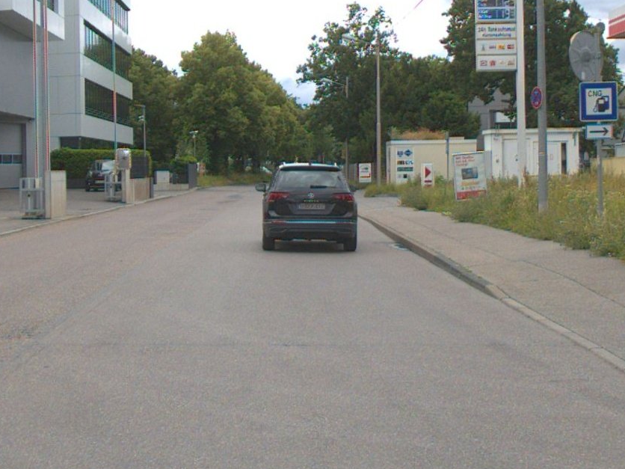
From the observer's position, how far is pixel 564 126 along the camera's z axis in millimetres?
70629

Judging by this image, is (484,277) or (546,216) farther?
(546,216)

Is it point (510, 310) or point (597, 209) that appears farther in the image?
point (597, 209)

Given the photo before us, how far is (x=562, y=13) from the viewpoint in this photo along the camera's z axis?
69.9 metres

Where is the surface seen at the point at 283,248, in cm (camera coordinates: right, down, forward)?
(-56, 26, 2342)

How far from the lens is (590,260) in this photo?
16.6 meters

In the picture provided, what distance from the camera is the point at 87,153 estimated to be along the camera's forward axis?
67.2m

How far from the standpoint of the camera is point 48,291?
1499 cm

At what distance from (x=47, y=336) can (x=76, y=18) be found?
6533 centimetres

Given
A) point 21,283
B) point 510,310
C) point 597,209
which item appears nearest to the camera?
point 510,310

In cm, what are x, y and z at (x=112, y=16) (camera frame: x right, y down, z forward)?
(-925, -963, 5535)

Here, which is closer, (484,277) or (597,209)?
(484,277)

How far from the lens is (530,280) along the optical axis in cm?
1517

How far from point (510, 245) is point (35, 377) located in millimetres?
13208

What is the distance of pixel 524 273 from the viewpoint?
16030 mm

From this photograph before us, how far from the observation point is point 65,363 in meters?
9.55

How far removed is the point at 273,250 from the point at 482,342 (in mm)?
12315

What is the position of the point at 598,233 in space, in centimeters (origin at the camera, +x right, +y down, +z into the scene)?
(435, -3, 1846)

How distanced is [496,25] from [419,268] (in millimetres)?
19801

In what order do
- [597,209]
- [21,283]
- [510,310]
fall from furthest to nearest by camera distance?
[597,209] → [21,283] → [510,310]

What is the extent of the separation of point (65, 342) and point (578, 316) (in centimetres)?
512

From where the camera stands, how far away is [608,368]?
30.5 feet

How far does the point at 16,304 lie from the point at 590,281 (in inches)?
266
